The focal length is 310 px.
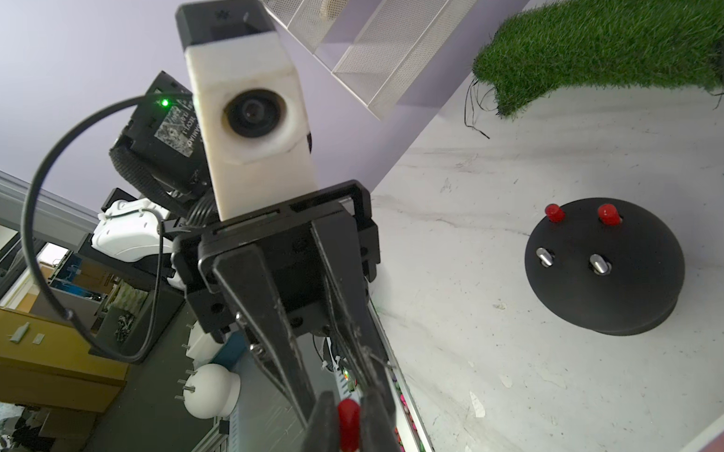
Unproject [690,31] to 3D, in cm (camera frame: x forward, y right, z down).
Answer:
(35.3, 34.7, -19.2)

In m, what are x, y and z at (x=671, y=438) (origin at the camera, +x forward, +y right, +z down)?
(0.279, 0.261, 0.168)

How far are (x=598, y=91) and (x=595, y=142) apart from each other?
0.08 meters

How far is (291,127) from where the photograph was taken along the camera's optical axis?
0.361 feet

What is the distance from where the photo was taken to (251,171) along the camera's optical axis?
0.14m

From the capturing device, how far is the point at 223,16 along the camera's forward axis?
106 millimetres

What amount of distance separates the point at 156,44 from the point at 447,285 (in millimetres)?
626

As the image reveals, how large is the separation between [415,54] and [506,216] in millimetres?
286

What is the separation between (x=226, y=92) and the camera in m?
0.09

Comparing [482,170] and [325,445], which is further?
[482,170]

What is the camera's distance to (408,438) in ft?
1.43

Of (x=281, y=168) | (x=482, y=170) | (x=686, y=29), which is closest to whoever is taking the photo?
(x=281, y=168)

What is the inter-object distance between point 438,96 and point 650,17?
0.40 meters

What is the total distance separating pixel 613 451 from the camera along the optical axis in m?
0.30

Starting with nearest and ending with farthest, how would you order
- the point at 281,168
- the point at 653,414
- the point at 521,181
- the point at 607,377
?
the point at 281,168, the point at 653,414, the point at 607,377, the point at 521,181

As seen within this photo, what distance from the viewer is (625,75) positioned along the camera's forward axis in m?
0.41

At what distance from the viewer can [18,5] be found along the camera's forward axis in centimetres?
45.4

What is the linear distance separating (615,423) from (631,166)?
26.6 centimetres

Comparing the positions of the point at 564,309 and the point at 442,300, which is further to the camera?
the point at 442,300

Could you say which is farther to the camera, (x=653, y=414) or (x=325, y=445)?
(x=653, y=414)

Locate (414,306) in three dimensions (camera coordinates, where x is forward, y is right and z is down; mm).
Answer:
(525, 86, 124)

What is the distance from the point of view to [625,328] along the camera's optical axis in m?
0.28

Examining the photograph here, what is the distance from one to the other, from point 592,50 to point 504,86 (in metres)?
0.15
